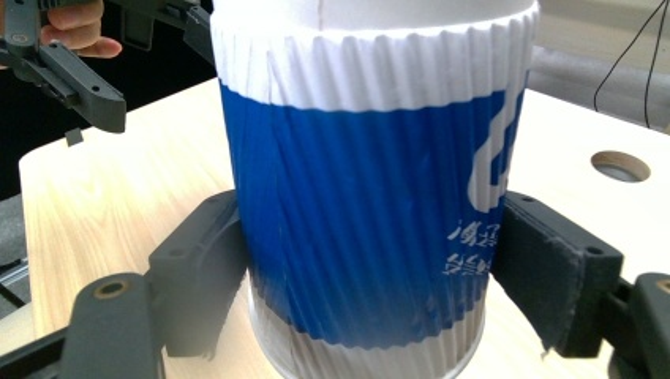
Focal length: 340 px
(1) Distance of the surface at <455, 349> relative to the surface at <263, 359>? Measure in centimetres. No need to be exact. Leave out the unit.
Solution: 20
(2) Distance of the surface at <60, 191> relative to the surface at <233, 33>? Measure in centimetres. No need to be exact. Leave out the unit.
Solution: 48
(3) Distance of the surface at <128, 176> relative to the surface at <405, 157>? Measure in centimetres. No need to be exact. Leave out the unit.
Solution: 45
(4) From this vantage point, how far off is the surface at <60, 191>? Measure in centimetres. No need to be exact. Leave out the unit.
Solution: 41
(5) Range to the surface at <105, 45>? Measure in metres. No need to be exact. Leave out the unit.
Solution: 0.22
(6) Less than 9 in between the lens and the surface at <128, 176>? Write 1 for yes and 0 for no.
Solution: 0
